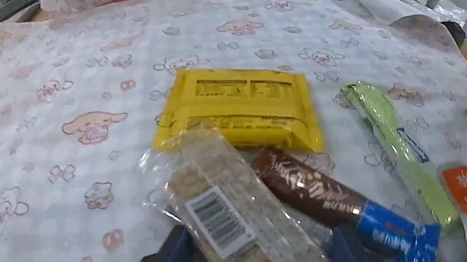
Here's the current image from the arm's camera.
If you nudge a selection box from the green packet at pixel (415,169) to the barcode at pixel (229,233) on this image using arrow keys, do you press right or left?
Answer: left
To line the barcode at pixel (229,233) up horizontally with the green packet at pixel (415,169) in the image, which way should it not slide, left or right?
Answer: left
